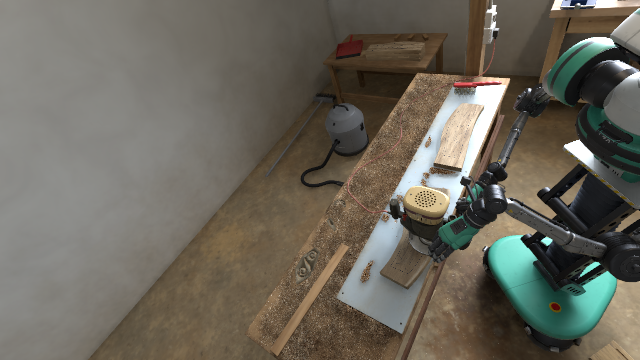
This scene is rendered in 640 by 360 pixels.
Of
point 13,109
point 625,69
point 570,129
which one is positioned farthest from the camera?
point 570,129

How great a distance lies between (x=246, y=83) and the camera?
2.81m

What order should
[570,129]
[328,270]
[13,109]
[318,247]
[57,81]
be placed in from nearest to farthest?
[328,270], [318,247], [13,109], [57,81], [570,129]

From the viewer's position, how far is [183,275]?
8.246ft

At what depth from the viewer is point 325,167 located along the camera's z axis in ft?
9.40

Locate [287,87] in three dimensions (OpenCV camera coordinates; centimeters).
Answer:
(-34.7, -98.7, 325.8)

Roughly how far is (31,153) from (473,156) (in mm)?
2390

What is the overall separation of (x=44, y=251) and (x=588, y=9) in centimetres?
363.1

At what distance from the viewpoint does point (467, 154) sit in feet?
4.97

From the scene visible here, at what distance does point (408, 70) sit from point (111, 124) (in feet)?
7.36

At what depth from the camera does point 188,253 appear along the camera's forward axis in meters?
2.65

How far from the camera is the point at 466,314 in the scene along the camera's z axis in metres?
1.75

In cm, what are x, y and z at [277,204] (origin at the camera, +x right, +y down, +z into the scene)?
(-38.0, 21.9, 273.2)

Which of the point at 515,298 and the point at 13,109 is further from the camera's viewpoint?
the point at 13,109

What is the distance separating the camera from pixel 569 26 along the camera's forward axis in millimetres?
1997

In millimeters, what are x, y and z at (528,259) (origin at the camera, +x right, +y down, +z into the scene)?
(1098, 419, 1607)

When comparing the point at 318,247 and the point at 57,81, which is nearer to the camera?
the point at 318,247

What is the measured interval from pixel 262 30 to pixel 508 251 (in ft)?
8.58

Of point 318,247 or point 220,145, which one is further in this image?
point 220,145

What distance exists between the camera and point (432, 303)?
1.84 m

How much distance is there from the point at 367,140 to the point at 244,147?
3.894ft

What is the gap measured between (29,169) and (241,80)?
162.3cm

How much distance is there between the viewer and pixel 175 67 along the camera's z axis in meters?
2.25
